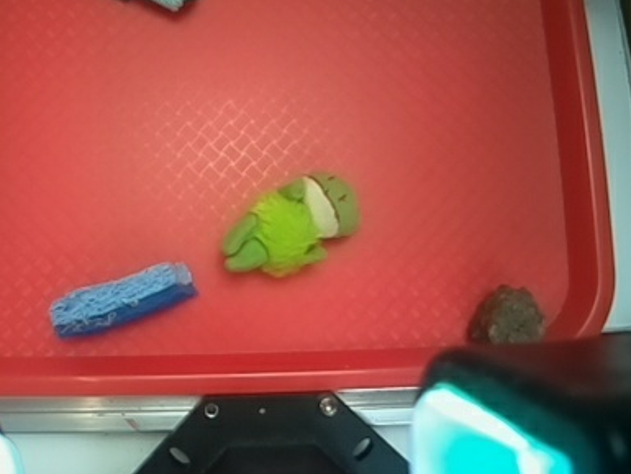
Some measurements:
Query: Can you tell how far the red tray at (218, 35) is from the camera? Give it in inches. Tell me briefly. Not visible? Then just say 'can't see it'.
Result: The depth is 12.1 inches.
